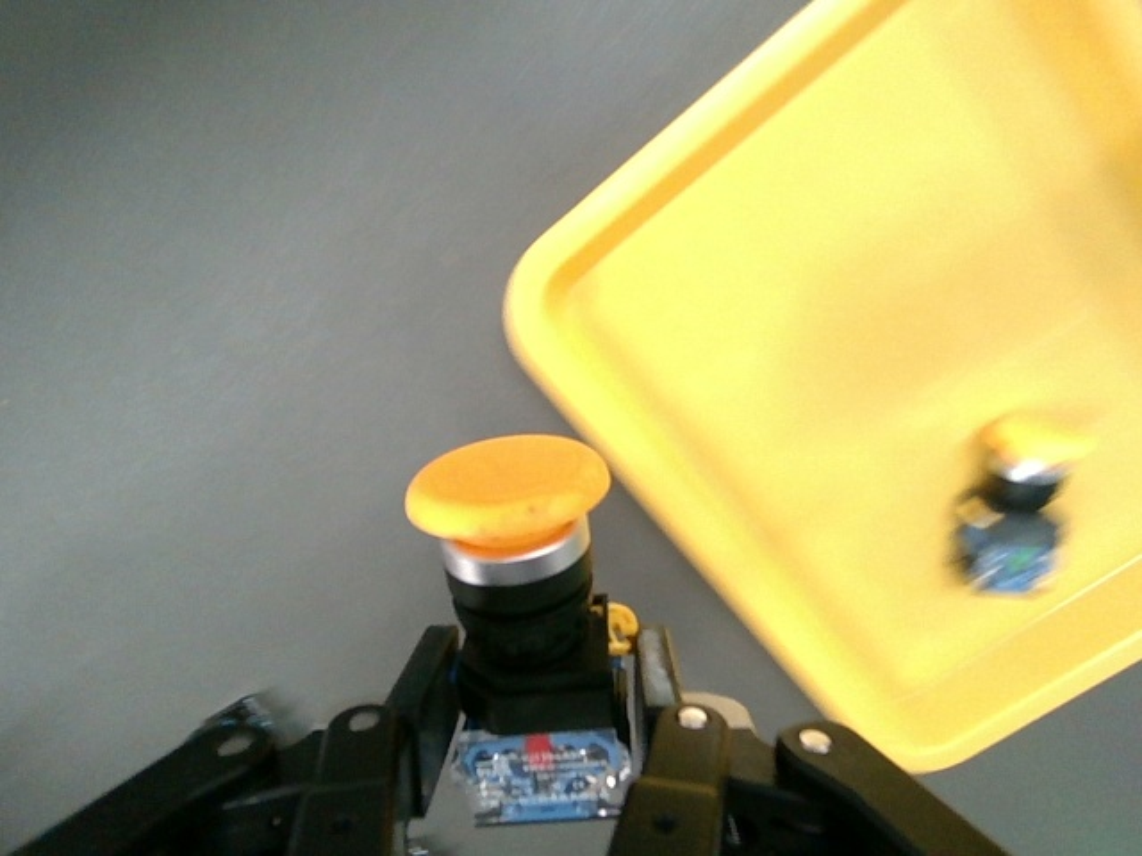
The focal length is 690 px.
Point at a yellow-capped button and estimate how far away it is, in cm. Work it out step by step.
Pixel: (502, 494)
Edge pixels: (405, 508), (609, 482)
Size in the image = √((609 − 405)² + (508 − 482)²) = 206 px
Actual size ≈ 4.0 cm
Depth = focal length × actual size ÷ size in the image = 690 × 4.0 ÷ 206 = 13.4 cm
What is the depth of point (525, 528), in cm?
12.6
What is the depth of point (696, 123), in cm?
26.7
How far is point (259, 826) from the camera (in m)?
0.104
